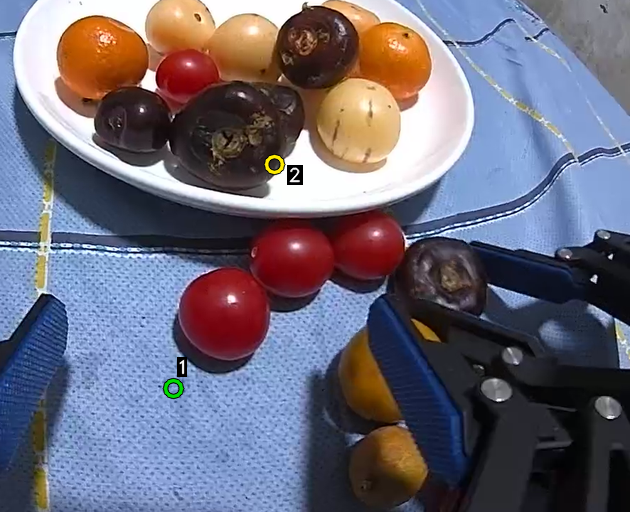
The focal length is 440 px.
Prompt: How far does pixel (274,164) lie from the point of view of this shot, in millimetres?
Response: 165 mm.

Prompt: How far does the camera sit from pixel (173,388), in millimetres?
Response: 140 mm.

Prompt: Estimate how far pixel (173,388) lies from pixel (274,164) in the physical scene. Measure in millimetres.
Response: 91 mm.

